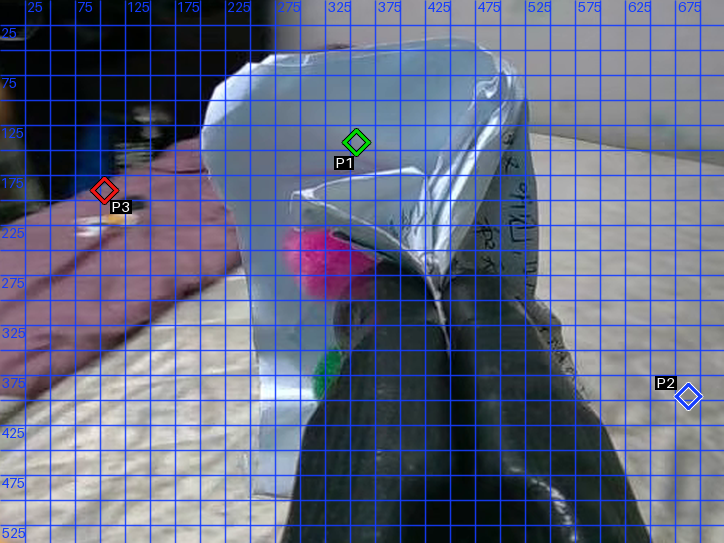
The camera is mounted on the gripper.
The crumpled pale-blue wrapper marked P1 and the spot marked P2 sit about 61.1 centimeters from each other.
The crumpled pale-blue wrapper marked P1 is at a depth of 11.0 centimeters.
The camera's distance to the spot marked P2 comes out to 59.5 centimeters.
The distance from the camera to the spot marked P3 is 105.1 centimeters.
